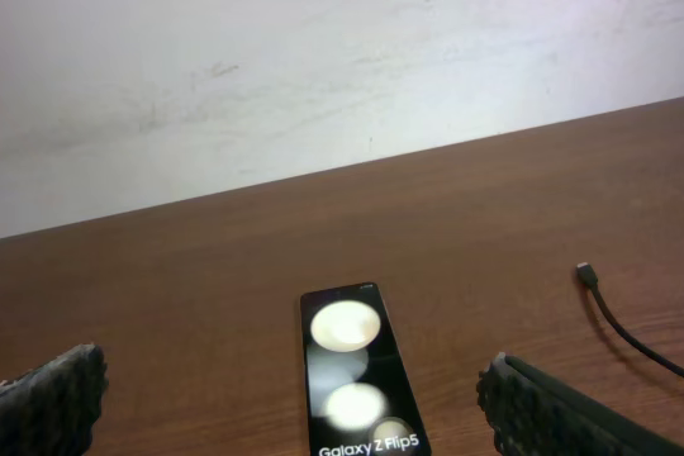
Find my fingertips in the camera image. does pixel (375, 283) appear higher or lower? Pixel (375, 283) is higher in the camera image.
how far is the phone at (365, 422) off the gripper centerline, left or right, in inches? Best guess: 1.6 inches right.
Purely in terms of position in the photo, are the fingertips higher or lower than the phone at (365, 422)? The fingertips are higher in the photo.
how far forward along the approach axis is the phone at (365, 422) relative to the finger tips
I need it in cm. About 10.8 centimeters.
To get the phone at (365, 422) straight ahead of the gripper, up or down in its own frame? Move down.
